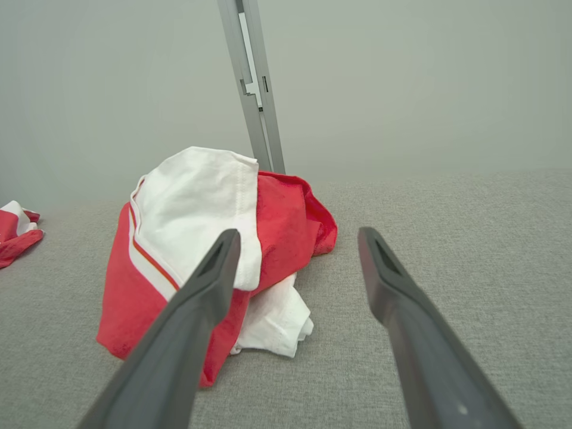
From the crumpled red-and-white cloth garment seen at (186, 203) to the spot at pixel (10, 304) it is 10.2 inches.
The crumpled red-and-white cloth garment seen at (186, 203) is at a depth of 8.8 inches.
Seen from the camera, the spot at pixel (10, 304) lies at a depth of 12.1 inches.
